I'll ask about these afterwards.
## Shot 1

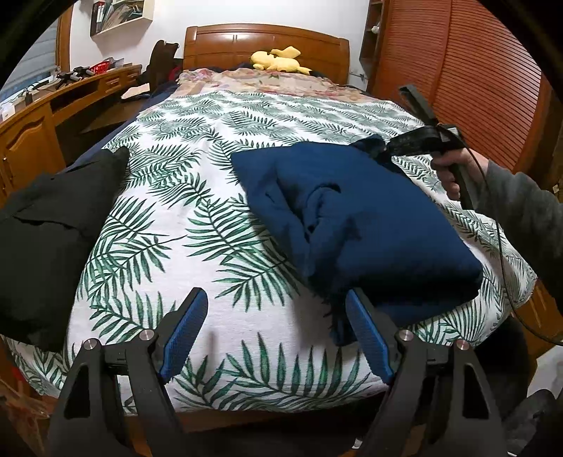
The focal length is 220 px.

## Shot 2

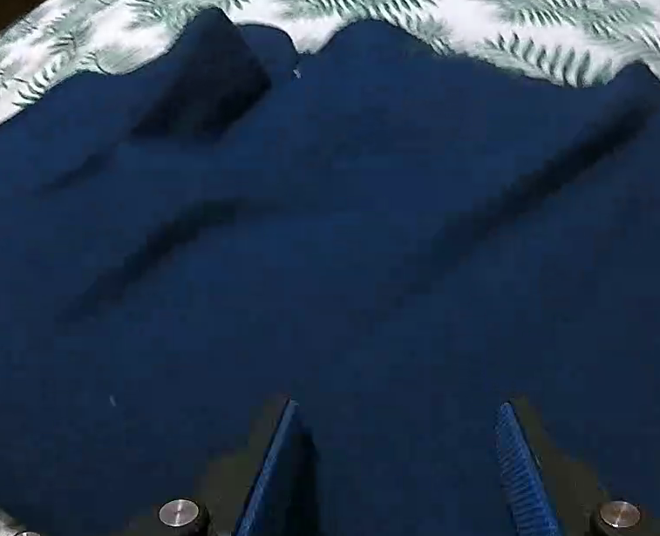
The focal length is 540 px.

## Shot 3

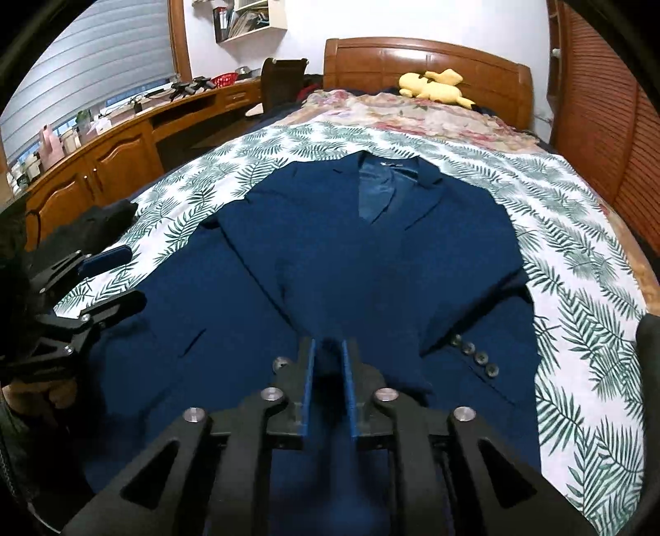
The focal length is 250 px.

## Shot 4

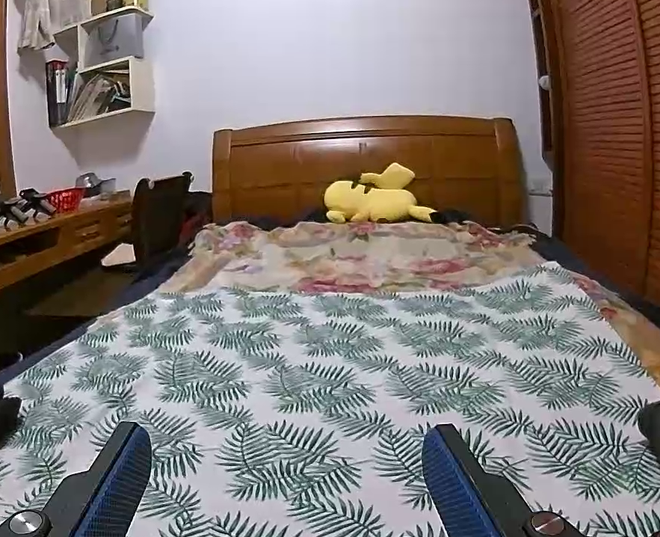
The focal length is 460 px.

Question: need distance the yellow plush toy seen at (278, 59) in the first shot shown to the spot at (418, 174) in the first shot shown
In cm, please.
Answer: 145.9

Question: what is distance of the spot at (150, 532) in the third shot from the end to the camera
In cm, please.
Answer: 7.4

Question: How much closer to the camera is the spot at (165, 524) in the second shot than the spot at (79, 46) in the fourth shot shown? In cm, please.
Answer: 178.1

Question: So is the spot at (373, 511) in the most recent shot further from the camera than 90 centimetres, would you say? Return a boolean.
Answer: false

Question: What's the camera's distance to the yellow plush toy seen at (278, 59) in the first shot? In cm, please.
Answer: 122.0

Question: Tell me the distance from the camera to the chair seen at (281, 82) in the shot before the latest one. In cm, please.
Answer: 108.1

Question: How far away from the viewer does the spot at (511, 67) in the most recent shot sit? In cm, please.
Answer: 193.8

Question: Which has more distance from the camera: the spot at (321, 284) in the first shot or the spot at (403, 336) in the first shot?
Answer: spot at (321, 284) in the first shot

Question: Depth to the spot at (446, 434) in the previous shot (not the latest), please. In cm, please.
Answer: 6.1

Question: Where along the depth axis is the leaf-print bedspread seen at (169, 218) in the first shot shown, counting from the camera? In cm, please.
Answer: 22.2

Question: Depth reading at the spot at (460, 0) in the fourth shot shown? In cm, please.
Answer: 189.7

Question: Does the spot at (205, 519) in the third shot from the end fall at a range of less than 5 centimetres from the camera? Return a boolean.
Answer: false

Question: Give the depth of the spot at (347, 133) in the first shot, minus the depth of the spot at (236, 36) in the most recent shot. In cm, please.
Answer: -149.5

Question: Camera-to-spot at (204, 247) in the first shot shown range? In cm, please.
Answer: 19.3

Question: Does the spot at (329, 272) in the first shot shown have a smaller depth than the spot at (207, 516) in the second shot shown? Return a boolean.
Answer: false

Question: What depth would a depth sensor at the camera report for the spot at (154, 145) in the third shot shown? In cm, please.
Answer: 91.2

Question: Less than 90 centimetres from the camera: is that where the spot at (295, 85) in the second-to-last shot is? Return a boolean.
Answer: false

